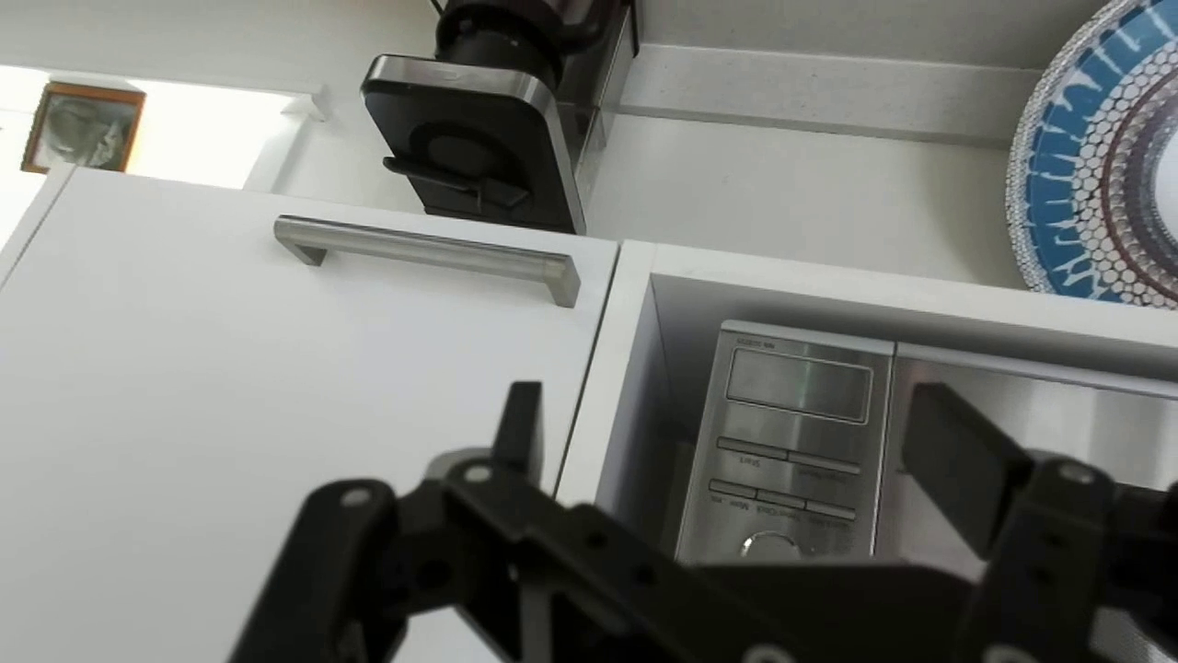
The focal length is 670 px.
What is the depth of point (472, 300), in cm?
37.6
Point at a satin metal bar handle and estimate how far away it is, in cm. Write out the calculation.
Position in the image: (308, 236)
Edge pixels: (274, 233), (580, 283)
Size in pixels = √((580 − 274)² + (283 − 233)²) = 310 px
Physical size ≈ 17.1 cm
Distance = focal length × physical size / size in pixels = 670 × 17.1 / 310 = 37.0 cm
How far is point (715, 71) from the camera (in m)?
0.852
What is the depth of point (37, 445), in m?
0.380
